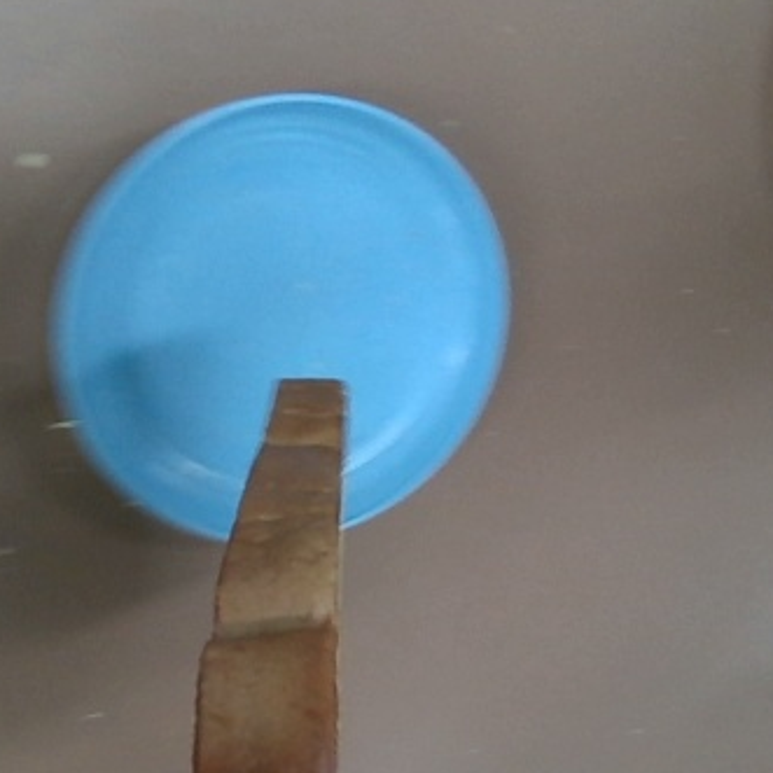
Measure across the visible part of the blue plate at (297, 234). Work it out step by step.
True size: about 20.6 cm
Edges: (51, 338), (506, 288)
Size in pixels = sqrt((506 - 51)^2 + (338 - 288)^2) = 458 px
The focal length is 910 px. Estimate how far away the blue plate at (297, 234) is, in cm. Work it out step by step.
Distance = focal length * true size / size in pixels = 910 * 20.6 / 458 = 40.9 cm
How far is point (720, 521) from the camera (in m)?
0.56
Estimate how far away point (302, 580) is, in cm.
14.2
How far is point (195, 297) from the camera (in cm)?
39.0
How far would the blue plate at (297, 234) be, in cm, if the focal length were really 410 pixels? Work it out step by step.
Distance = focal length * true size / size in pixels = 410 * 20.6 / 458 = 18.4 cm
